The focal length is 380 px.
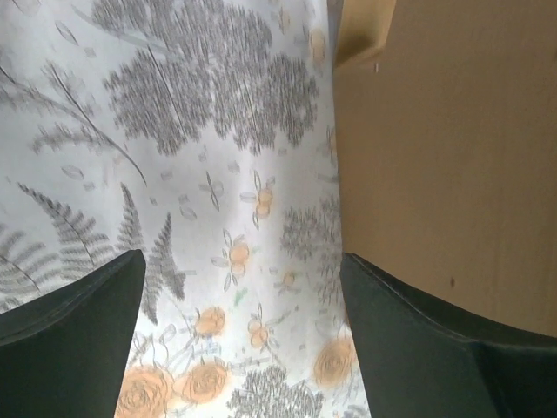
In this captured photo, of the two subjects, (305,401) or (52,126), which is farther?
(305,401)

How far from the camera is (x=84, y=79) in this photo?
0.16 metres

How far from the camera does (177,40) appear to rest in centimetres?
17.8

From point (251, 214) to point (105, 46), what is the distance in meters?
0.11

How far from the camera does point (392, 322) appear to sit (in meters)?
0.10

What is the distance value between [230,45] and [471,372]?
0.18 m

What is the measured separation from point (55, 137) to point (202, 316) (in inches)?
4.84

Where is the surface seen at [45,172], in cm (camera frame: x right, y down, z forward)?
(-10.3, -1.6, 15.8)

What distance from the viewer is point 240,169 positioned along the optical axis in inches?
8.27

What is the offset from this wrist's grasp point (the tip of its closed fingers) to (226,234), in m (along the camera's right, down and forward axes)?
(-0.016, -0.006, 0.065)

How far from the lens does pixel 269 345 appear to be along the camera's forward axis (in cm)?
24.6

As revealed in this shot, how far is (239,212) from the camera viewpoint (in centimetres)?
21.5

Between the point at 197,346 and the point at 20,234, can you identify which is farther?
the point at 197,346

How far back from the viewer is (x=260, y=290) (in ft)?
0.77

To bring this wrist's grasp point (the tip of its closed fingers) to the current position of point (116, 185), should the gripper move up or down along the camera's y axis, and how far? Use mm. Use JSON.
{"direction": "up", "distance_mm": 31}

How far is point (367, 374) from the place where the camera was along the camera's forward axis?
11.9cm

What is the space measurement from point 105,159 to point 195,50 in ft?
0.23

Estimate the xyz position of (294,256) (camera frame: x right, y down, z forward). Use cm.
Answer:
(1.0, 3.1, 24.4)

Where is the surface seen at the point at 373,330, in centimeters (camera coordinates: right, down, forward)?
(2.8, 3.6, 11.4)

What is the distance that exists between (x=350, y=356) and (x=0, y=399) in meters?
0.27

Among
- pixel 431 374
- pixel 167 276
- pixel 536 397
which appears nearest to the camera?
pixel 536 397

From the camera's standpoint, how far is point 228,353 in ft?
0.75

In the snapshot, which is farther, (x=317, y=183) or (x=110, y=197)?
(x=317, y=183)

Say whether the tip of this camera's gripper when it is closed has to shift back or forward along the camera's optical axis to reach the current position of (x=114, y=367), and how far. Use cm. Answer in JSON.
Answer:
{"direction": "back", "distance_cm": 3.8}

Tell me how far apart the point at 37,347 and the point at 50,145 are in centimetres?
11.6

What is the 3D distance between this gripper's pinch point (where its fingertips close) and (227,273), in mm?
74

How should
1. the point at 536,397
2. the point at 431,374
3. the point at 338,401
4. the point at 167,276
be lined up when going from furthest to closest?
the point at 338,401 > the point at 167,276 > the point at 431,374 > the point at 536,397
